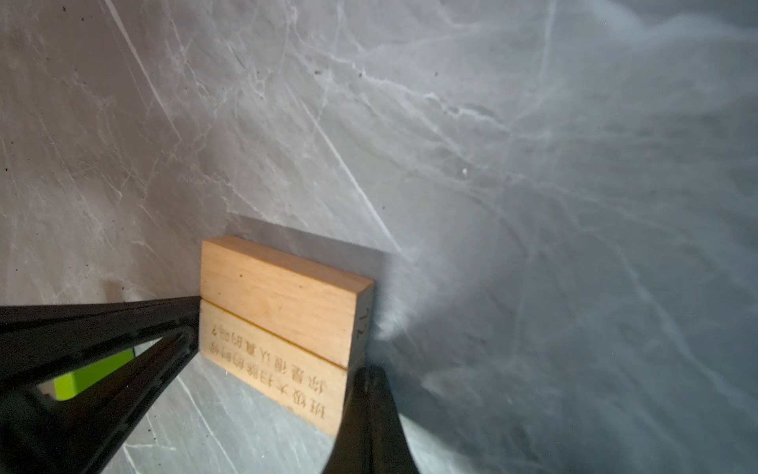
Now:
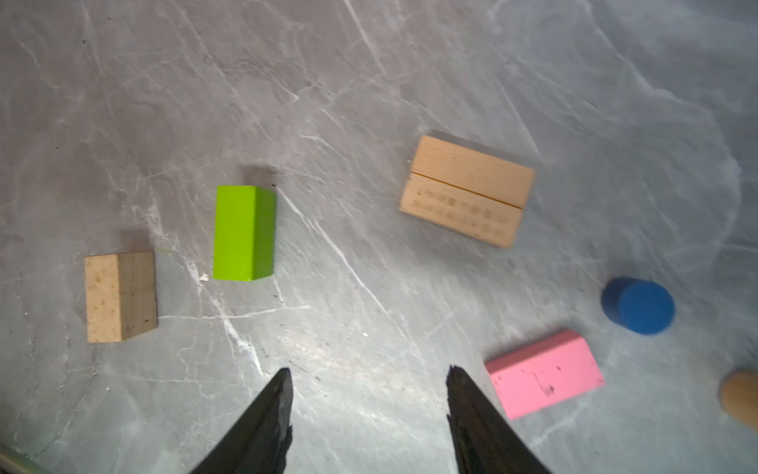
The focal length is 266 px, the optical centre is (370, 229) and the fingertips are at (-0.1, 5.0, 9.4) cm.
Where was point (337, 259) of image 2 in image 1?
[185, 396]
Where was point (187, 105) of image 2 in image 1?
[62, 219]
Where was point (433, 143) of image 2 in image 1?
[215, 253]
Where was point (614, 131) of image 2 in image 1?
[544, 166]
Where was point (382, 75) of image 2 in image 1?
[179, 144]
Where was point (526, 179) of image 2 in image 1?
[345, 312]
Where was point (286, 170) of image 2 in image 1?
[129, 285]
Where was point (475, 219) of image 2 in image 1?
[282, 380]
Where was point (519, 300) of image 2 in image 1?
out of view
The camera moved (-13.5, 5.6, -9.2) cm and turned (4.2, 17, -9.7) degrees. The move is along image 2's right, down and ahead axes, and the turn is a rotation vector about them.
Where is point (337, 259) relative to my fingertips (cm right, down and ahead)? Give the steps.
Same point in image 1: (185, 396)
Lens distortion: small
With the camera's turn undone = (185, 396) rotated by (-4.2, -17, 9.7) degrees = (-32, 436)
Disparity in x = -32 - 337 = -369 px
Pixels from centre = -32 - 370 = -402 px
Depth = (focal length × move right - pixels from centre × move ahead) / disparity = (266 × (-13.5) - (-402) × (-9.2)) / (-369) = (-3591 - 3698.4) / (-369) = -7289.4 / (-369) = 19.8 cm
Right of the camera = (x - centre x) × depth / focal length = (337 - 370) × 19.8 / 266 = -2.5 cm
Down from the camera = (y - centre y) × depth / focal length = (259 - 229) × 19.8 / 266 = 2.2 cm
Offset = (right, down, depth) - fingertips = (-2.5, 2.2, 19.8) - (-0.1, 5.0, 9.4) = (-2.4, -2.8, 10.4) cm
If I closed now, would that point be between the fingertips? no
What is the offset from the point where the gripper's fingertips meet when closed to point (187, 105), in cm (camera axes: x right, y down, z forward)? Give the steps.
Same point in image 1: (62, 219)
Lens distortion: small
With the camera's turn undone = (62, 219) rotated by (-4.2, -17, 9.7) degrees = (-215, 147)
Disparity in x = -215 - 187 = -402 px
Pixels from centre = -215 - 370 = -585 px
Depth = (focal length × move right - pixels from centre × move ahead) / disparity = (266 × (-13.5) - (-585) × (-9.2)) / (-402) = (-3591 - 5382) / (-402) = -8973 / (-402) = 22.3 cm
Right of the camera ≈ -15.4 cm
Down from the camera ≈ -9.8 cm
Offset = (right, down, depth) - fingertips = (-15.4, -9.8, 22.3) - (-0.1, 5.0, 9.4) = (-15.3, -14.8, 12.9) cm
If I closed now, would that point be between the fingertips? no
